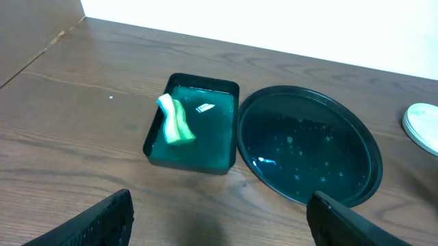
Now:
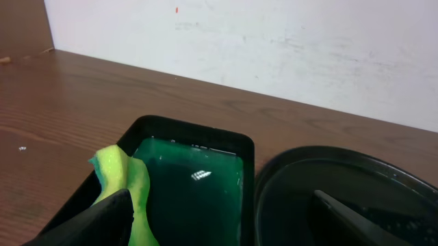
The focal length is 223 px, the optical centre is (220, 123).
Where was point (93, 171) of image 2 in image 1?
[158, 107]
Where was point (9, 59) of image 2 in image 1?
[63, 32]
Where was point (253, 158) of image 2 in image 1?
[238, 95]
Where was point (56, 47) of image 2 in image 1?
[86, 15]
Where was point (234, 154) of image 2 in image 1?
[228, 93]
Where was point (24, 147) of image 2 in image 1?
[112, 96]
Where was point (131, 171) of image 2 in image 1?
[175, 106]
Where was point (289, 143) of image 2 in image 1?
[264, 83]
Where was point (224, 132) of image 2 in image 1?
[221, 81]
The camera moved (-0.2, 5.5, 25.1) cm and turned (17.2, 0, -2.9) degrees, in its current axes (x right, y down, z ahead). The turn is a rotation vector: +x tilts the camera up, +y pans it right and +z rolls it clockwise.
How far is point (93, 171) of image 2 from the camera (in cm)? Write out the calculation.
In image 1: (158, 107)
Lens distortion: small
With the camera's turn undone = (158, 107) rotated by (-17.2, 0, 2.9) degrees = (156, 172)
Disparity in x = 156 - 93 = 63 px
Pixels from centre = 156 - 220 = -64 px
Depth = (focal length × move right - pixels from centre × move ahead) / disparity = (223 × (-0.2) - (-64) × 25.1) / 63 = (-44.6 - (-1606.4)) / 63 = 1561.8 / 63 = 24.8 cm
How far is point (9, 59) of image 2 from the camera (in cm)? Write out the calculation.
In image 1: (63, 32)
Lens distortion: small
With the camera's turn undone = (63, 32) rotated by (-17.2, 0, 2.9) degrees = (78, 96)
Disparity in x = 78 - 9 = 69 px
Pixels from centre = 78 - 220 = -142 px
Depth = (focal length × move right - pixels from centre × move ahead) / disparity = (223 × (-0.2) - (-142) × 25.1) / 69 = (-44.6 - (-3564.2)) / 69 = 3519.6 / 69 = 51.0 cm
